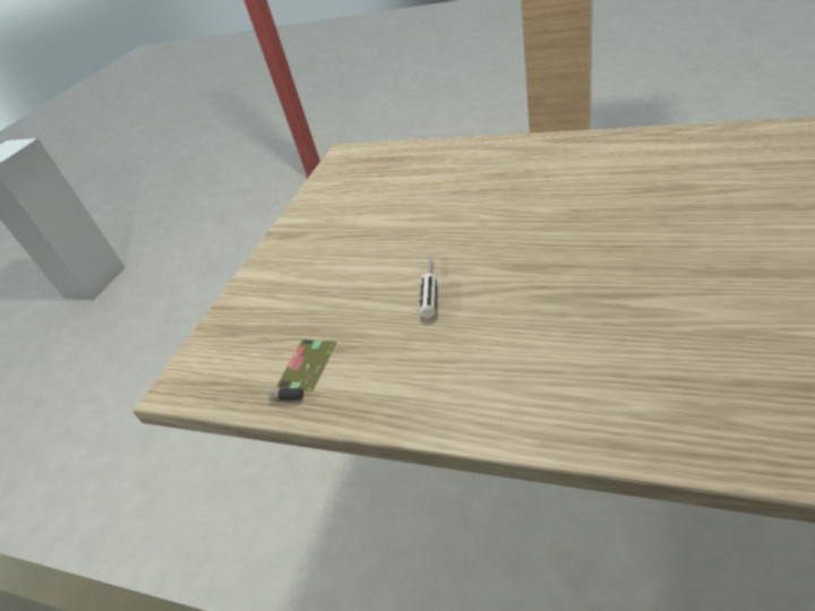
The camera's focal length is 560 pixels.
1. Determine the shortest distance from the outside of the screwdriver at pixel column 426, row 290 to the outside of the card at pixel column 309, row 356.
~4.7 inches
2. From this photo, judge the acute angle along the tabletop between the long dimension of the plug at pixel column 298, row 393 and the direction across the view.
~8 degrees
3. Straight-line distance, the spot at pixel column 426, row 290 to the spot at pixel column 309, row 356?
~7.2 inches
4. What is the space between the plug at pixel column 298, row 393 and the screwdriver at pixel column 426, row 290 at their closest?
~7.2 inches
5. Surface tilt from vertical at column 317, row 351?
~90 degrees
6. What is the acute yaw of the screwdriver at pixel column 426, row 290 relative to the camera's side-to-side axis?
~86 degrees
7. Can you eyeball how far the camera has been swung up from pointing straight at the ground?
~49 degrees
